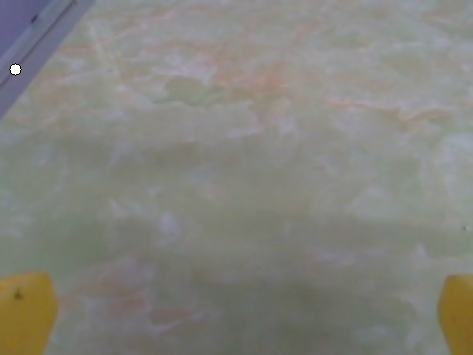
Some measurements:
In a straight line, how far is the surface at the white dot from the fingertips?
around 29.4 cm
